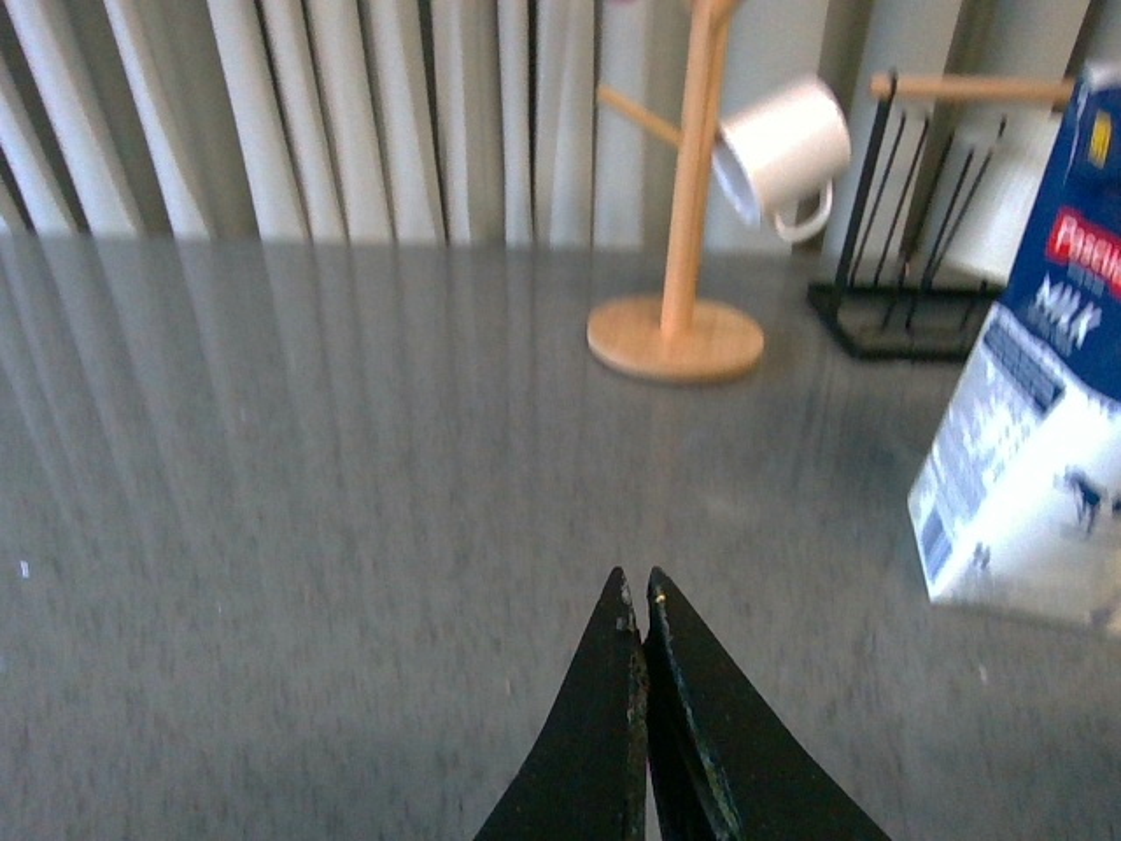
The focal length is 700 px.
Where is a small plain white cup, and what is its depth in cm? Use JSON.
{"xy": [785, 148], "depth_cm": 42.2}
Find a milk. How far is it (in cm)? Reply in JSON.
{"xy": [1032, 437], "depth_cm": 25.2}
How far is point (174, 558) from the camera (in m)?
0.309
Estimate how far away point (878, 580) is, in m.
0.309
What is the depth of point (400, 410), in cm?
42.9
